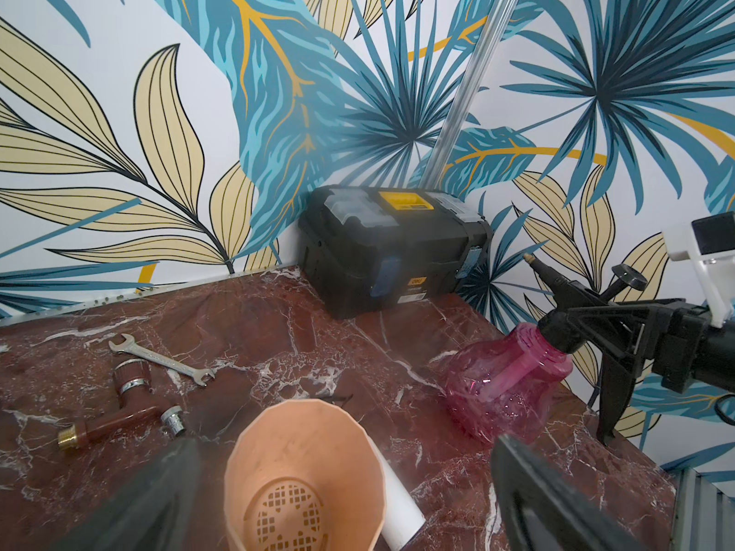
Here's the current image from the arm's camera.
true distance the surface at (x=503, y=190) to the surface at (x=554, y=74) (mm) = 226
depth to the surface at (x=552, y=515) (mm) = 74
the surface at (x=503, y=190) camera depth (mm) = 755
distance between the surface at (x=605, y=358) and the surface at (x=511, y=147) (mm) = 526
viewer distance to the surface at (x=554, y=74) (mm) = 649
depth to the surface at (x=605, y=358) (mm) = 346
